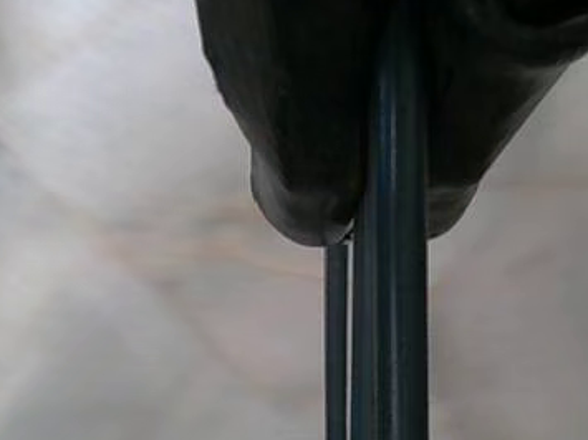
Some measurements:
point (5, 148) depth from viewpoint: 25 in
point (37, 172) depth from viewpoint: 25 in
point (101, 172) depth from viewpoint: 25 in
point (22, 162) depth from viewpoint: 25 in
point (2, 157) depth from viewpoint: 25 in
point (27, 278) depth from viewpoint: 25 in
